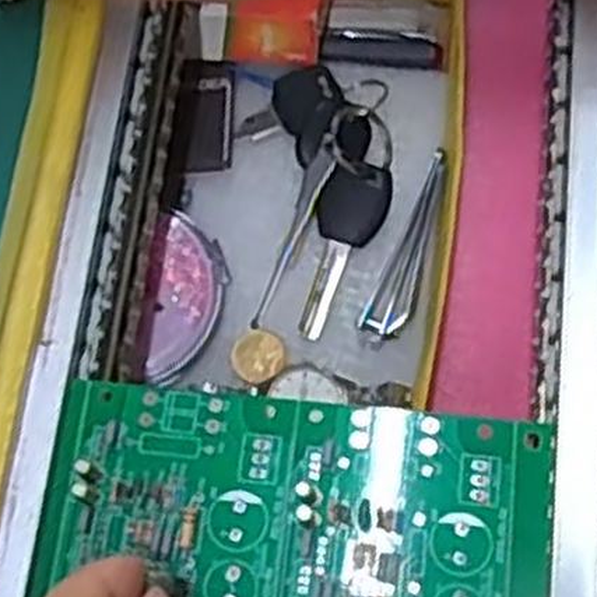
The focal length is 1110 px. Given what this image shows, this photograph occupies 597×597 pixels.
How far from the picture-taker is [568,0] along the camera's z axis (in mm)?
350

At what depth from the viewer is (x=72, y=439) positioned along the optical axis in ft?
1.033

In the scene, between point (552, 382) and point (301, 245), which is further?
point (301, 245)

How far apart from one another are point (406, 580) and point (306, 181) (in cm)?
16.8

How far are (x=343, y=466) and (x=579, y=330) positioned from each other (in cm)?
7.5

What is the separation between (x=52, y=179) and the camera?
33.3 cm

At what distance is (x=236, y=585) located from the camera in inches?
11.77

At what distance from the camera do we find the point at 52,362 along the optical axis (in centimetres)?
31.9

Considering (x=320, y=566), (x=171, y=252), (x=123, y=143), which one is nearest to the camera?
(x=320, y=566)

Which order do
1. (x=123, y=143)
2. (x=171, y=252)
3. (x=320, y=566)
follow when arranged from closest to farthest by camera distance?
1. (x=320, y=566)
2. (x=123, y=143)
3. (x=171, y=252)

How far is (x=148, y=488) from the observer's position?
309mm

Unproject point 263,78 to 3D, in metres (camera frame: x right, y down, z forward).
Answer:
(-0.014, -0.086, 0.434)

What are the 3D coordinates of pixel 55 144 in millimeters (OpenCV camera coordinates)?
(-73, -46, 335)

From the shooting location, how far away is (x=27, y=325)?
31.7cm

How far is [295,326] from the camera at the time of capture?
1.318ft

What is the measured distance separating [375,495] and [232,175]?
162 mm

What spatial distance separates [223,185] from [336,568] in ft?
0.565

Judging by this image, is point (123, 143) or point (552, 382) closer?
point (552, 382)

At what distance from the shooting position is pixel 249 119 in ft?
1.405

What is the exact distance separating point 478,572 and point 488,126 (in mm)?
198

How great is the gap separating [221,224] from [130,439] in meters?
0.123

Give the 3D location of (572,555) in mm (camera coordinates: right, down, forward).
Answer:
(70, 66, 286)

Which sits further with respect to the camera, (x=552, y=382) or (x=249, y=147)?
(x=249, y=147)
